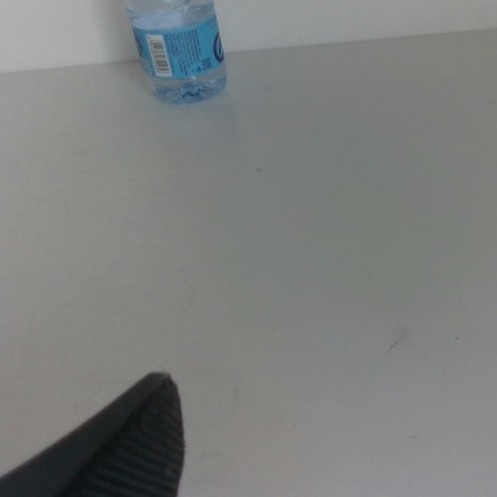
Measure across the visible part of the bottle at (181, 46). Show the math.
Actual span ≈ 6.6 cm
Endpoints: (139, 55), (220, 38)
Span in the image = √((220 − 139)² + (55 − 38)²) = 83 px
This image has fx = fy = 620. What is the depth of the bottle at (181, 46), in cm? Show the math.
Distance from the camera = focal length × actual span ÷ span in the image = 620 × 6.6 ÷ 83 = 49.3 cm
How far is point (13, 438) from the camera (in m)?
0.268
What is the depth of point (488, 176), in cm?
40.5
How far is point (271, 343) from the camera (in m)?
0.302
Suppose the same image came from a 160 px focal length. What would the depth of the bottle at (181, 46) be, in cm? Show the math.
Distance from the camera = focal length × actual span ÷ span in the image = 160 × 6.6 ÷ 83 = 12.7 cm
